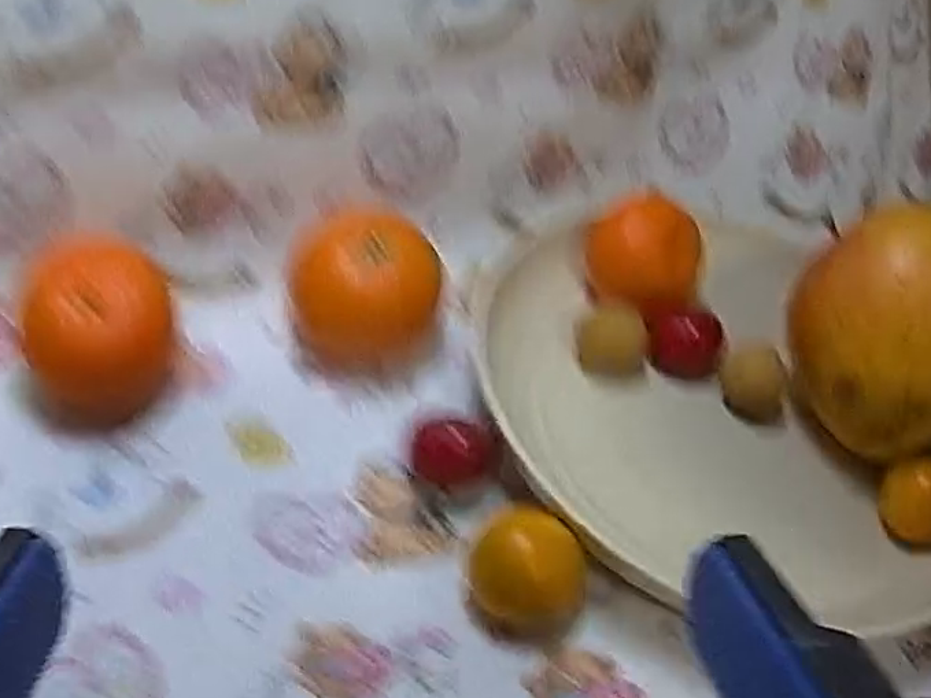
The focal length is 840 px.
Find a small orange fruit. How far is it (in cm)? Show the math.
Pixel: (96, 321)
Endpoints: (19, 330), (176, 330)
Apparent span = 176 - 19 = 157 px
Real span ≈ 4.5 cm
Depth = focal length · real span / apparent span = 840 · 4.5 / 157 = 24.1 cm
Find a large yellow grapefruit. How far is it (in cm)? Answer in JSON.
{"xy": [911, 333], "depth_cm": 20.9}
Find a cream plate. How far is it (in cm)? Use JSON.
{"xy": [645, 464], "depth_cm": 24.6}
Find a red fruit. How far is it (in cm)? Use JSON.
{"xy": [683, 339], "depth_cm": 27.0}
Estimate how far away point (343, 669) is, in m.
0.188
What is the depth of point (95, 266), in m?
0.231
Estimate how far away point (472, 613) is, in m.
0.205
